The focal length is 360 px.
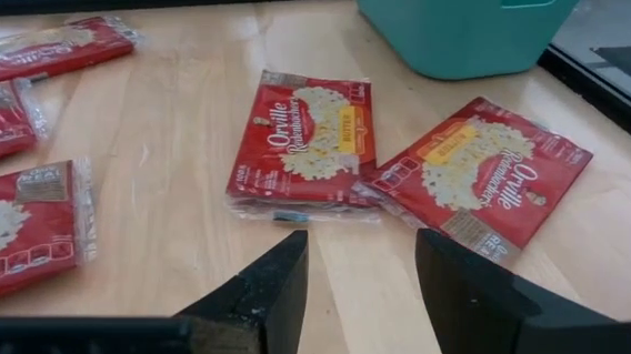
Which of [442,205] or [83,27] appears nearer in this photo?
[442,205]

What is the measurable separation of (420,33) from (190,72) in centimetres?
23.2

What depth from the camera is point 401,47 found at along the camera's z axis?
37.2 centimetres

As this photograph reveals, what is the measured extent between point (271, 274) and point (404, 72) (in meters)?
0.35

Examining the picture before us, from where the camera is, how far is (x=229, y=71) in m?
0.38

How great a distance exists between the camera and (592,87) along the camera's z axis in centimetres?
34.2

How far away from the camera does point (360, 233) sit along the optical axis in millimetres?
233

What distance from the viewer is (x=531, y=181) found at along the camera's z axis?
0.835ft

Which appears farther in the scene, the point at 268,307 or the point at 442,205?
the point at 442,205

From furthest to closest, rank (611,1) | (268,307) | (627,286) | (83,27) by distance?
(611,1) → (83,27) → (627,286) → (268,307)

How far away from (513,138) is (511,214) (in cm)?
8.4

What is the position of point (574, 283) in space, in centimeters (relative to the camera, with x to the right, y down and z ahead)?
(15.6, 6.4, 20.8)

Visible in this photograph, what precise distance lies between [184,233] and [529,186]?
0.784 ft

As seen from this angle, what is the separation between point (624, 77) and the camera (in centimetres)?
204.3

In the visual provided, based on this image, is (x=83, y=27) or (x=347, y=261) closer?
(x=347, y=261)

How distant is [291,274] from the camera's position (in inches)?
3.00

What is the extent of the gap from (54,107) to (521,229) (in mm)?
390

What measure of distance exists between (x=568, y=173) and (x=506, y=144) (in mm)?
48

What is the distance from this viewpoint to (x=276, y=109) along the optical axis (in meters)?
0.30

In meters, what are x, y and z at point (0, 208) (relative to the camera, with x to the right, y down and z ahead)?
(-0.193, 0.019, 0.223)

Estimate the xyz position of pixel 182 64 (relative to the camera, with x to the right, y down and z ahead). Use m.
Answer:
(-0.140, -0.118, 0.382)

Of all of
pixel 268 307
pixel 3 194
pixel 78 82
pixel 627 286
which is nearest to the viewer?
pixel 268 307

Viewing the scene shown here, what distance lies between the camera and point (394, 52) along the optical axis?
0.41 m
